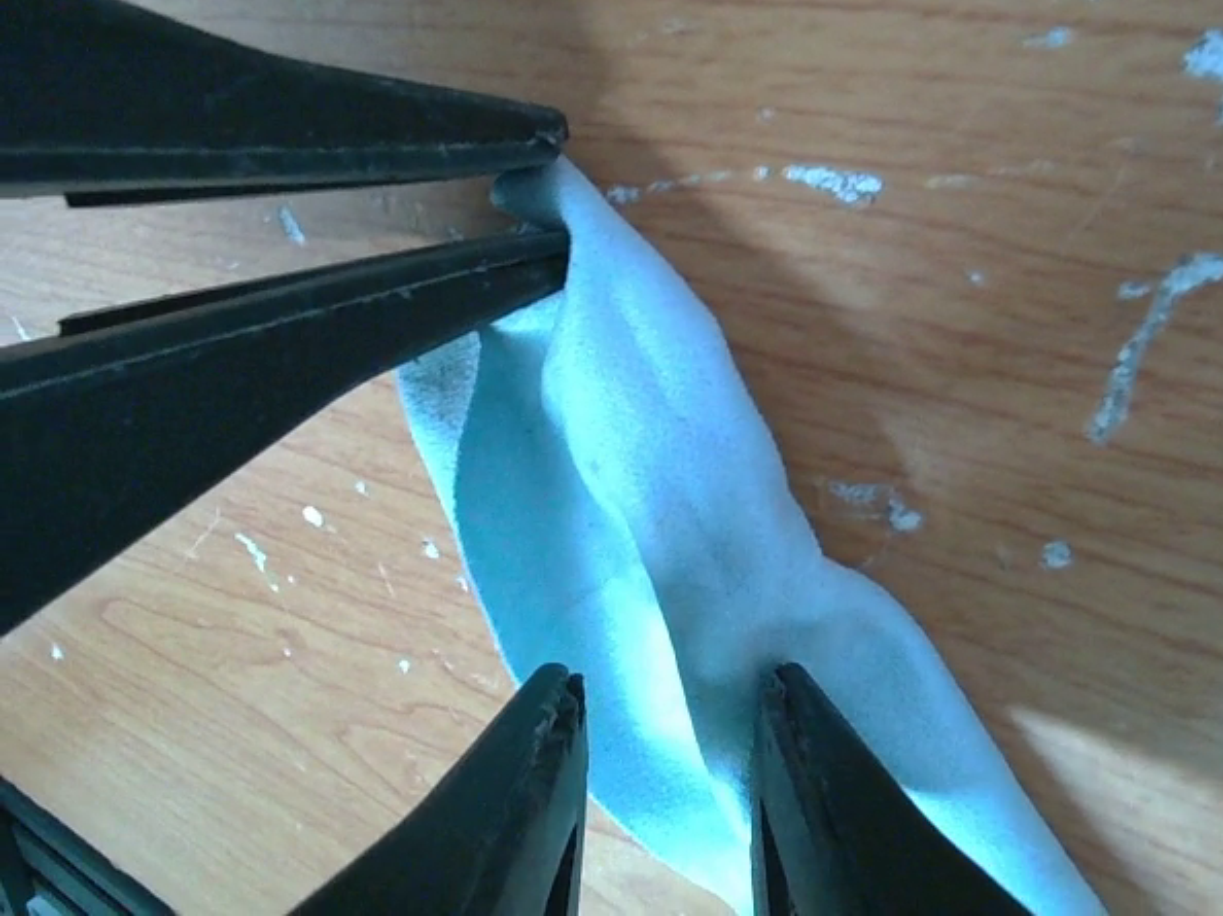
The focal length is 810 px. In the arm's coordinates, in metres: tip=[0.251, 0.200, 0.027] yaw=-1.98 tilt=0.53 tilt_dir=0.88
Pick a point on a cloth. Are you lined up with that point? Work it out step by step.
Cloth: at (550, 453)
Spot straight below the gripper: (670, 692)
Offset right in the picture ~ -0.025 m
Offset up in the picture ~ 0.022 m
Picture right, in the arm's axes = (cos(yaw), sin(yaw)) = (cos(-1.98), sin(-1.98)) = (-0.398, -0.917)
Picture up, in the arm's axes = (-sin(yaw), cos(yaw)) = (0.917, -0.398)
Move = offset right * picture right + offset up * picture up = -0.025 * (-0.398, -0.917) + 0.022 * (0.917, -0.398) = (0.030, 0.014) m
Goal = tip + move = (0.251, 0.200) + (0.030, 0.014) = (0.281, 0.214) m
Distance to move = sqrt(0.030**2 + 0.014**2) = 0.033 m
Lined up (within 0.02 m)? 0.033 >= 0.02, so no
